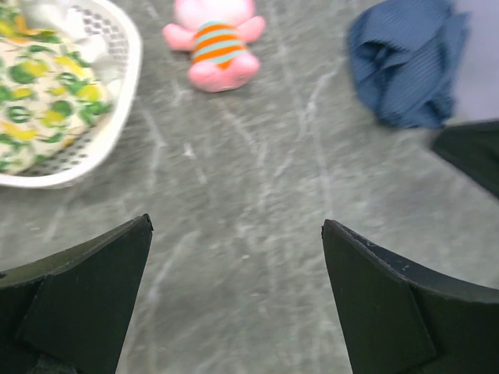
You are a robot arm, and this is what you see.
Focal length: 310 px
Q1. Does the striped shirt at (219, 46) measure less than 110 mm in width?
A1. yes

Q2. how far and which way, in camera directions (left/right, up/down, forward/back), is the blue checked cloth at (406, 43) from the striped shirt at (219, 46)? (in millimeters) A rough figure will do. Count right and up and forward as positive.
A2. [304, 51, 94]

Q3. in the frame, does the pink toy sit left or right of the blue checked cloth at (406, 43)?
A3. left

